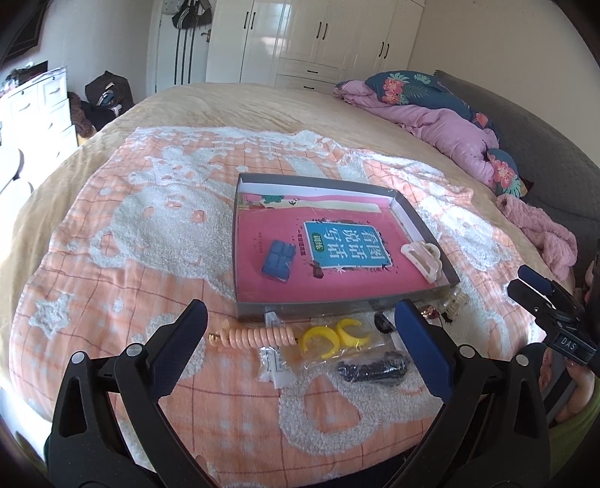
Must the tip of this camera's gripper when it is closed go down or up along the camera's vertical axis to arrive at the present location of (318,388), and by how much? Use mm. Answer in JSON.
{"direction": "down", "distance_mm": 105}

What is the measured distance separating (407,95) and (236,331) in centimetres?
145.4

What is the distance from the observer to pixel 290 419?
0.512ft

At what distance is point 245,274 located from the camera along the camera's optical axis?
0.26 meters

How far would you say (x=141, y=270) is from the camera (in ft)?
0.72

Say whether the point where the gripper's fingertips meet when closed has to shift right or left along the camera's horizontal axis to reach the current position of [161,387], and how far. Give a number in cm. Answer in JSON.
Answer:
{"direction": "left", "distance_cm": 4.8}

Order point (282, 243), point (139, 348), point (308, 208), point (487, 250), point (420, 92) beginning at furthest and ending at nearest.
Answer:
point (420, 92)
point (487, 250)
point (308, 208)
point (282, 243)
point (139, 348)

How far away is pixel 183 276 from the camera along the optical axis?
237mm

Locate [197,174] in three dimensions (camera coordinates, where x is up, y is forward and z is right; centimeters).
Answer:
(11.7, 38.0, -18.5)

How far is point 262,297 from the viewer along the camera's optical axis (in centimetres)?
24.3

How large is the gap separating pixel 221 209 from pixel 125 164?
0.28 metres

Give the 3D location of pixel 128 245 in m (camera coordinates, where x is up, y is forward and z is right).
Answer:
(-0.008, 0.243, -0.225)

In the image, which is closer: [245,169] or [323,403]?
[323,403]

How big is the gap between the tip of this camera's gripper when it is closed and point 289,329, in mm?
66

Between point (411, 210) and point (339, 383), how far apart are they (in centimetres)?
32.5

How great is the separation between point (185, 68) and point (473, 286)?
140.17 inches

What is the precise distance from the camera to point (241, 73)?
2010 millimetres

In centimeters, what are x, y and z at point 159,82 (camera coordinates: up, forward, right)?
(217.9, 221.6, -195.1)

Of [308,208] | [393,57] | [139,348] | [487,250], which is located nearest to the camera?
[139,348]

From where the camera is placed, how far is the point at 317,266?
0.29 meters

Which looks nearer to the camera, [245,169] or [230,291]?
[230,291]

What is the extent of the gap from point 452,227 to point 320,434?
50.3 cm

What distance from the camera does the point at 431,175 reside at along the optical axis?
0.65 meters

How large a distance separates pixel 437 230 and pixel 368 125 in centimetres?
79.4

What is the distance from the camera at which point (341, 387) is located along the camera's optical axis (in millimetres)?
187

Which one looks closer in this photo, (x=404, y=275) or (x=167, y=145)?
(x=404, y=275)

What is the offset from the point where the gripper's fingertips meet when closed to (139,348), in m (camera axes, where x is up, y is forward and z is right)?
(-0.005, -0.068, -0.058)
